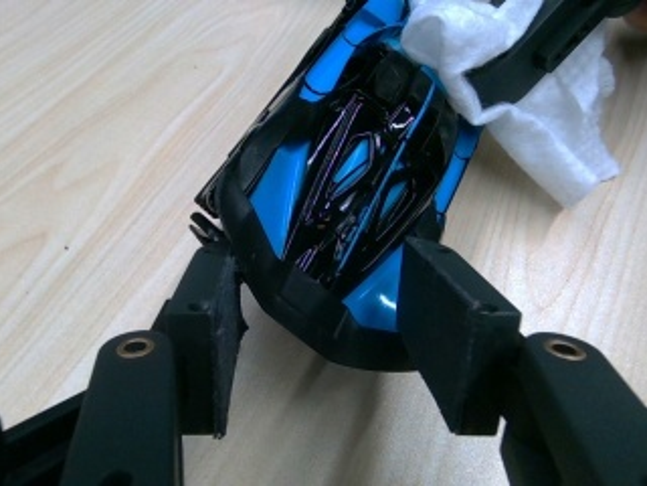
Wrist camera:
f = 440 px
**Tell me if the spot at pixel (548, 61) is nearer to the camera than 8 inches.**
yep

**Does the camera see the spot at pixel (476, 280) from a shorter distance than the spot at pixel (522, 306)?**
yep

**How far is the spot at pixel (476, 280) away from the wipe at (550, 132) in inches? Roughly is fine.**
4

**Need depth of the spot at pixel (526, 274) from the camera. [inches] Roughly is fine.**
6

